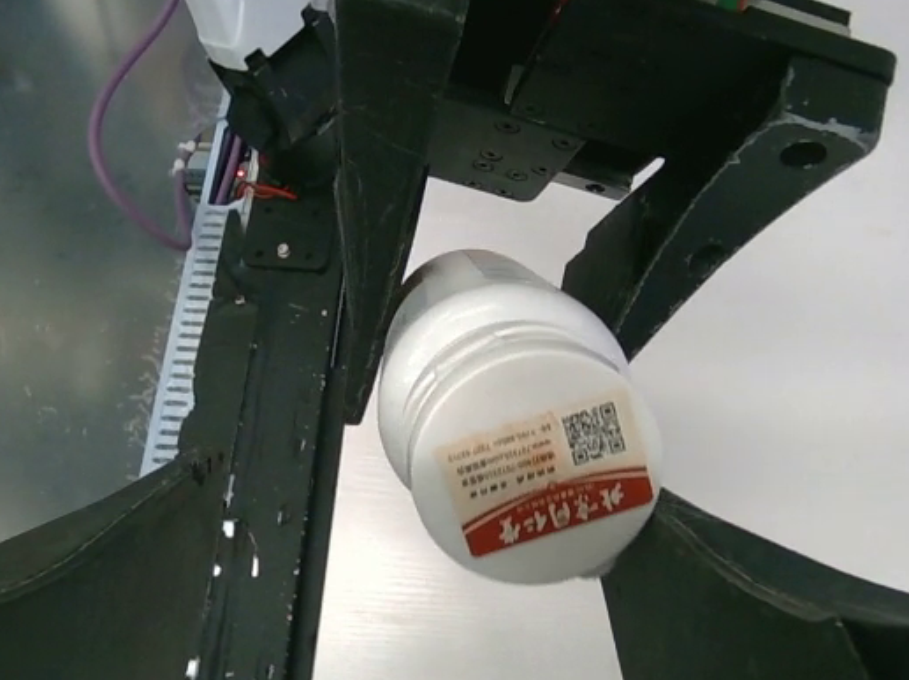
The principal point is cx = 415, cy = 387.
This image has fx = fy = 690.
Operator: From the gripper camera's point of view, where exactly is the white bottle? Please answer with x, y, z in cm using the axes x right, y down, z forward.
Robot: [1.6, 0.7, 10.5]
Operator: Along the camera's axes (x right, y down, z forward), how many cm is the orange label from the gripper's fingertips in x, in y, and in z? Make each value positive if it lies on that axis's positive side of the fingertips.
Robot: [2.6, -0.6, -4.3]
